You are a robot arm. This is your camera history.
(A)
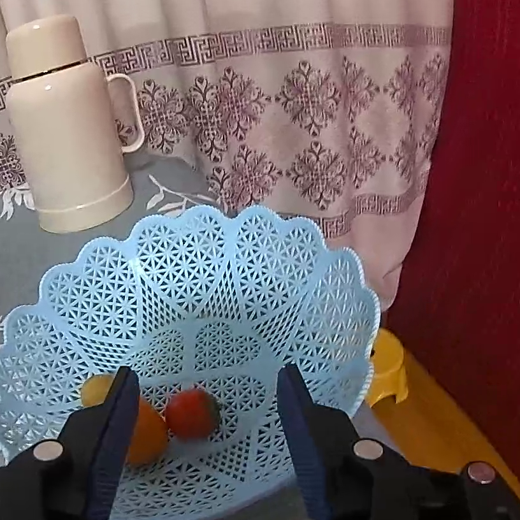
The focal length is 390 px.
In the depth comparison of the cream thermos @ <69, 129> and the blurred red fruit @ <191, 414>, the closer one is the blurred red fruit.
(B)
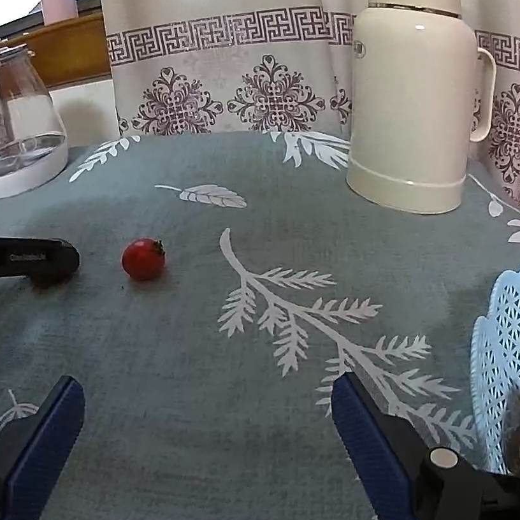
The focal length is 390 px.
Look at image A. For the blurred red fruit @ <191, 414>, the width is 28 mm.
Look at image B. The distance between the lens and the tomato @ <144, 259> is 263 mm.
